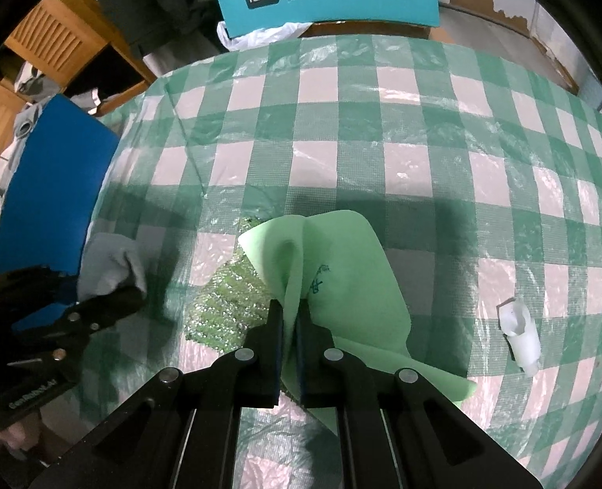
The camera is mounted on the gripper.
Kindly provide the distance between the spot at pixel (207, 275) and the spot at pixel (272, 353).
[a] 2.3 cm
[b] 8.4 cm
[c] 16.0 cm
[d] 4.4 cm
b
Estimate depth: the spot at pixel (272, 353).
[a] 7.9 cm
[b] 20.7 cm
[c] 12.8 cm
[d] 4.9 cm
a
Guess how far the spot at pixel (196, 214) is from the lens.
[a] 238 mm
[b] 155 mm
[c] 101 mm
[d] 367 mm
b
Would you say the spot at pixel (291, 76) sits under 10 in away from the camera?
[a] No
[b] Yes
b
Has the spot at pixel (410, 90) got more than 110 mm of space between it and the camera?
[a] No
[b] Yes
b
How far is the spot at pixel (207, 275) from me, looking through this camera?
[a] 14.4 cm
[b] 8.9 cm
a
